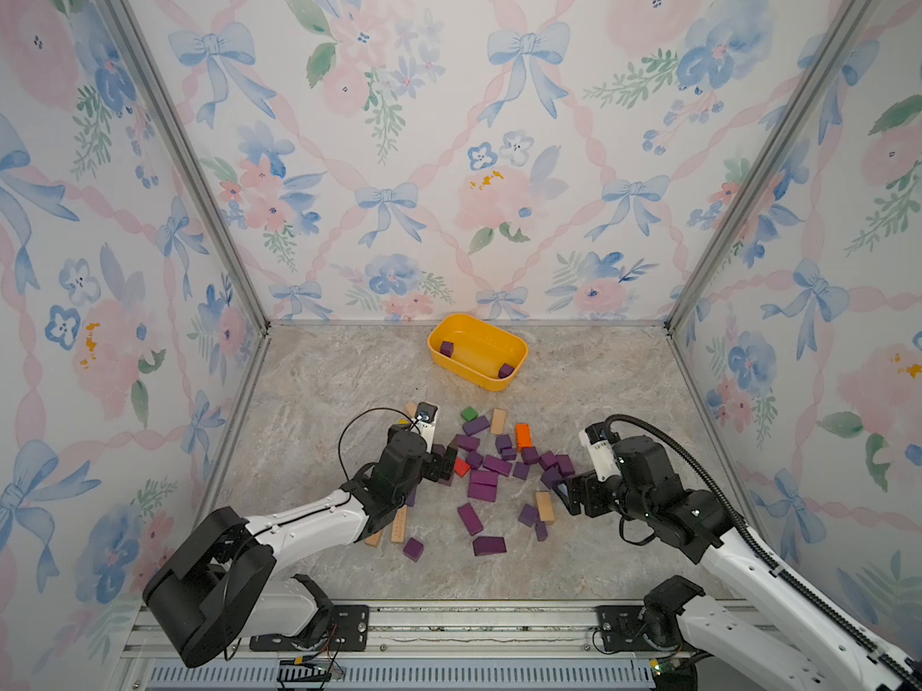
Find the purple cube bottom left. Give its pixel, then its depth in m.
(413, 548), 0.825 m
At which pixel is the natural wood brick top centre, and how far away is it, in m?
(498, 421), 1.024 m
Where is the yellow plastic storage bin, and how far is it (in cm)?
(481, 347), 116.6 cm
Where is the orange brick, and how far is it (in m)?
(524, 433), 0.995 m
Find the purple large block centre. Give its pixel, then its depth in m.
(481, 485), 0.921 m
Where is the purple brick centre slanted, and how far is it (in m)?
(492, 464), 0.956 m
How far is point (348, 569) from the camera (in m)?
0.823
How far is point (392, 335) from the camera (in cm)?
120.9
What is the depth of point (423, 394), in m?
1.079
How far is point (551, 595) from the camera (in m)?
0.798
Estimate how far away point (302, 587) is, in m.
0.660
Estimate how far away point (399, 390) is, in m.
1.090
